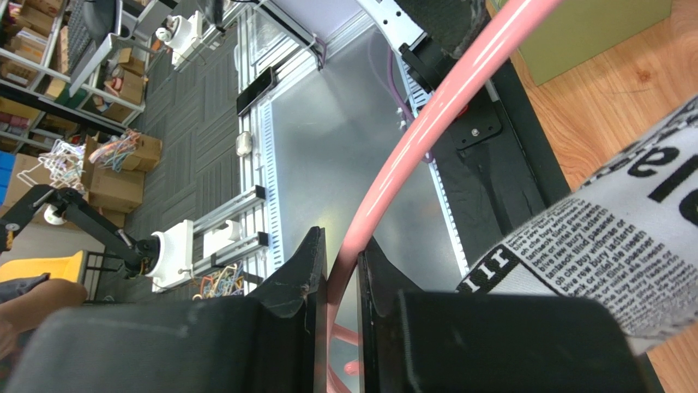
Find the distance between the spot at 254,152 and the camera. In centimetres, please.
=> Somewhere near 86.3 centimetres.
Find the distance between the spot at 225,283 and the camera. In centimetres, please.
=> Somewhere near 80.3 centimetres.
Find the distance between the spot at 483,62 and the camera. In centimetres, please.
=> Somewhere near 8.1 centimetres.
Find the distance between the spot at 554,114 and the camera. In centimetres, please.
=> Somewhere near 46.1 centimetres.
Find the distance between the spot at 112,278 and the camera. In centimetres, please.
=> Somewhere near 323.0 centimetres.
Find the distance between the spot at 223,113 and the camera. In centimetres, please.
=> Somewhere near 275.6 centimetres.
